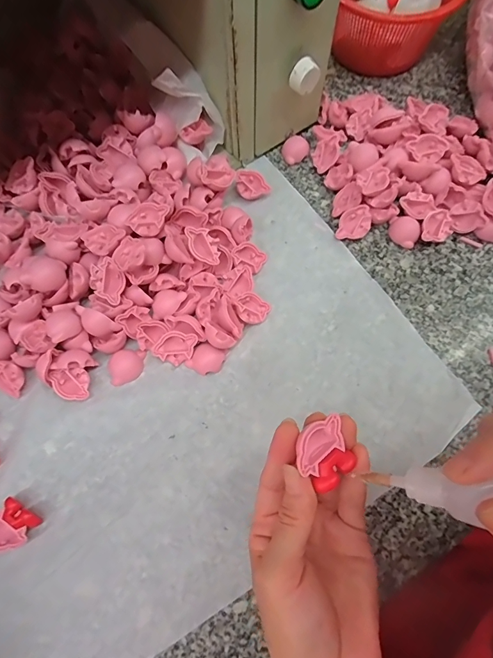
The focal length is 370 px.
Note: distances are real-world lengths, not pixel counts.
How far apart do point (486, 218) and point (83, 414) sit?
406 millimetres

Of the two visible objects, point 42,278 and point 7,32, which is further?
point 7,32

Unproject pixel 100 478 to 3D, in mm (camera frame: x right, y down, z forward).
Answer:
(-116, 119, 285)

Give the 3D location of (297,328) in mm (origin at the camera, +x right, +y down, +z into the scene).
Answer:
(46, 1, 334)

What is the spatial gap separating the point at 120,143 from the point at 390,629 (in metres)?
0.476

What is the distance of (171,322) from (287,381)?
0.111 metres

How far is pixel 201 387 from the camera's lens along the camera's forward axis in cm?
31.3

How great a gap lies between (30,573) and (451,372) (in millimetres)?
370

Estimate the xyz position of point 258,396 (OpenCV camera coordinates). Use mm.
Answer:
(11, 58, 310)

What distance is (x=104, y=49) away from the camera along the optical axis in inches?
16.27

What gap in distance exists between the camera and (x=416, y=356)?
327 mm

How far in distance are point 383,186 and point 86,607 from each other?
42.4 cm

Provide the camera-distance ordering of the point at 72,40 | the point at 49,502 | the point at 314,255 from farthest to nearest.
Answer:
the point at 72,40 → the point at 314,255 → the point at 49,502

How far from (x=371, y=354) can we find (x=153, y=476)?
21.1 cm

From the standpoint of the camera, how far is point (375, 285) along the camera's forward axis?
1.150ft

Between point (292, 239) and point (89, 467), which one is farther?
point (292, 239)

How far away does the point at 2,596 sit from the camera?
0.817 ft

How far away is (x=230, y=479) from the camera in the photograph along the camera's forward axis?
0.284 m

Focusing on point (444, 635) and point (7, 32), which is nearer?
point (444, 635)

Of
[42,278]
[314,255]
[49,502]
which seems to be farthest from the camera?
[314,255]

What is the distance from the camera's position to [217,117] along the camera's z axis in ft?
1.195

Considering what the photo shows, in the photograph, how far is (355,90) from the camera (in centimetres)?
45.3

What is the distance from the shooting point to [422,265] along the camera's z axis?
0.363 m
